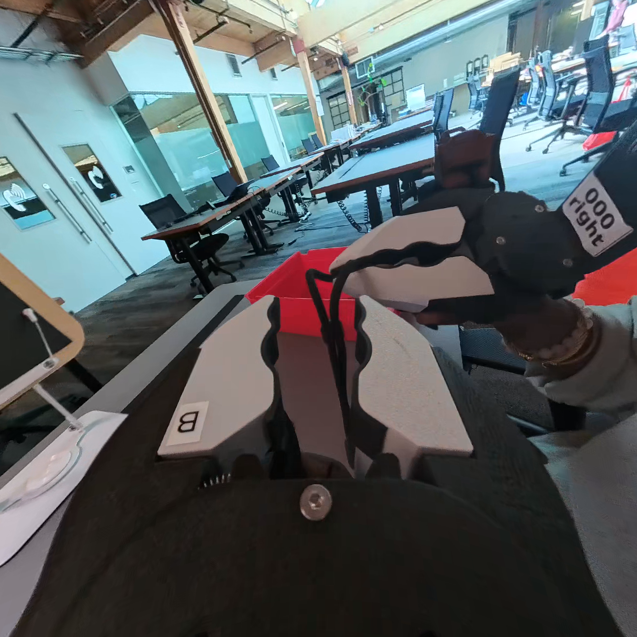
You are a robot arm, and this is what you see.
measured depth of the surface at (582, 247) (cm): 16
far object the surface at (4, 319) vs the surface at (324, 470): surface at (4, 319)
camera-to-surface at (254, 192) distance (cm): 289
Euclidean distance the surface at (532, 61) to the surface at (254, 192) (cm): 476
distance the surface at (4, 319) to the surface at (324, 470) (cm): 51
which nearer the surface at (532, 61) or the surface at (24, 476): surface at (24, 476)
